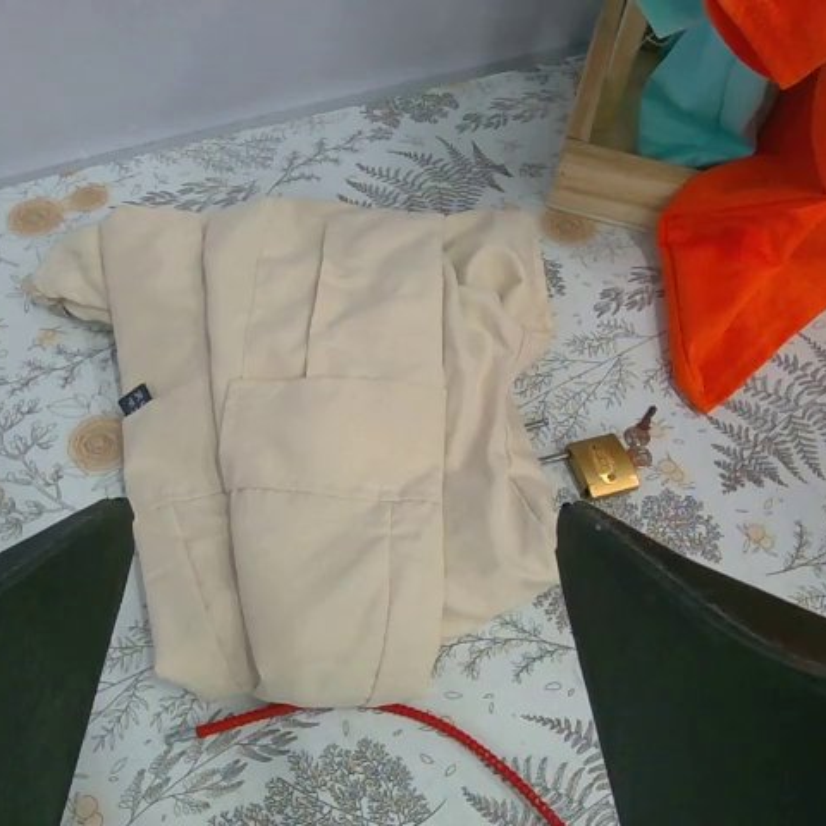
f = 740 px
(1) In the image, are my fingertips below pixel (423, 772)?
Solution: No.
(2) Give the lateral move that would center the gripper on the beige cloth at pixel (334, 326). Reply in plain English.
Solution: To line the gripper up with the beige cloth at pixel (334, 326), it needs to move 1.0 centimetres left.
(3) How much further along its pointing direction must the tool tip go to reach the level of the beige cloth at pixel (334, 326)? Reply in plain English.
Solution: The forward offset of the beige cloth at pixel (334, 326) from the gripper's fingertips along the approach axis is 22.7 centimetres.
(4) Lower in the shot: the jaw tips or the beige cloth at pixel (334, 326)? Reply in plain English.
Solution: In the shot, the jaw tips appear lower than the beige cloth at pixel (334, 326).
